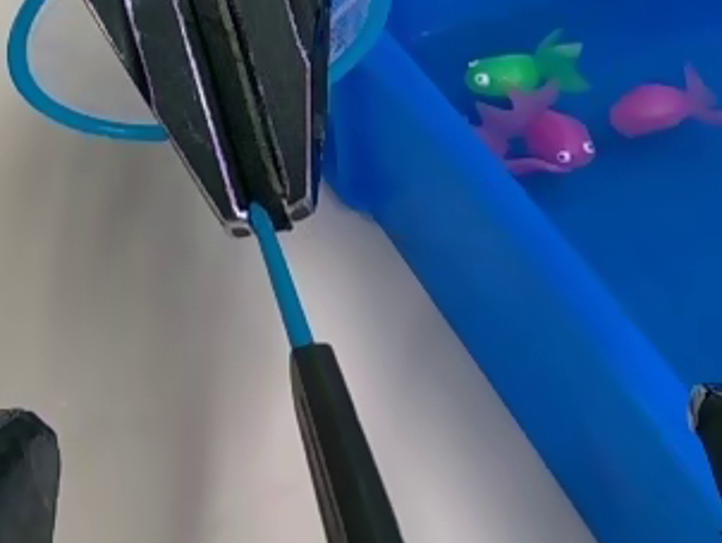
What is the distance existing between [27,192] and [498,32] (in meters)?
0.168

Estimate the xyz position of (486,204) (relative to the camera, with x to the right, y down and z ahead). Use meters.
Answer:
(0.027, -0.014, 0.206)

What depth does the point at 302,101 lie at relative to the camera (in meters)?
0.115

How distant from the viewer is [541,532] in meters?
0.230

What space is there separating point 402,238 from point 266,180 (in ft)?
0.536

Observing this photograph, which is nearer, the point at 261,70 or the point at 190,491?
the point at 261,70

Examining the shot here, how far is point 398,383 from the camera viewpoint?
260 mm

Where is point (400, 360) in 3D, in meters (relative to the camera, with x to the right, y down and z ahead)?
(0.011, 0.025, 0.264)

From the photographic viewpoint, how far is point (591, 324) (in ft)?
0.591

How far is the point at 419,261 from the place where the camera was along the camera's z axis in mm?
270

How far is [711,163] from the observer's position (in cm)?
28.7

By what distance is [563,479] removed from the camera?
233 mm

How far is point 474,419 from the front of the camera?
0.251m

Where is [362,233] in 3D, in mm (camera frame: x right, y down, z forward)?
(0, -11, 289)

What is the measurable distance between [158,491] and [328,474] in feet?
0.549

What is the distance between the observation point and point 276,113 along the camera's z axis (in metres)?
0.114

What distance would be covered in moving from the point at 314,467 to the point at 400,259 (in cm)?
19.0

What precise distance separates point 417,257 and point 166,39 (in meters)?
0.159

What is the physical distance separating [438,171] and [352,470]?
145mm

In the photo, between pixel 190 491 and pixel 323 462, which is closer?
pixel 323 462
